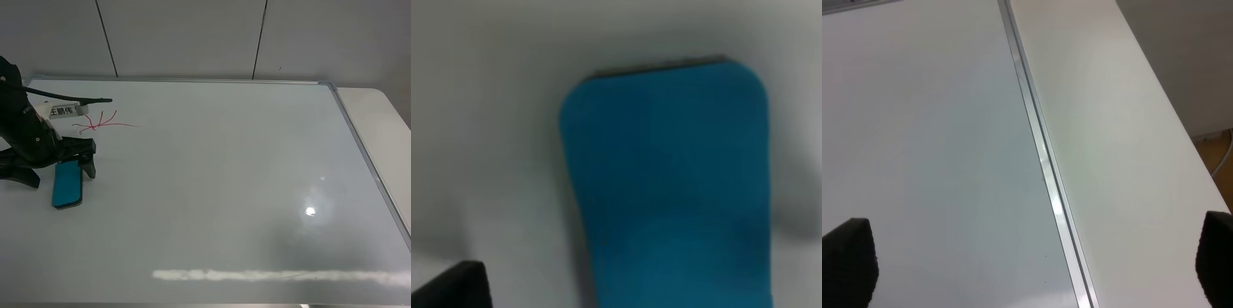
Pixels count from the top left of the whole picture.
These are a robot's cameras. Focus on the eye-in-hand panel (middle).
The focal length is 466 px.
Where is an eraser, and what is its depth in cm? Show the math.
Position in the image: (669, 216)
Edges: (581, 217), (769, 211)
Apparent size = √((769 − 581)² + (217 − 211)²) = 188 px
Actual size ≈ 4.5 cm
Distance = focal length × actual size ÷ apparent size = 466 × 4.5 ÷ 188 = 11.2 cm
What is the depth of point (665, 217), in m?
0.112
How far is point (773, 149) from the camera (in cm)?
10.9
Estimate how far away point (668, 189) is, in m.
0.110
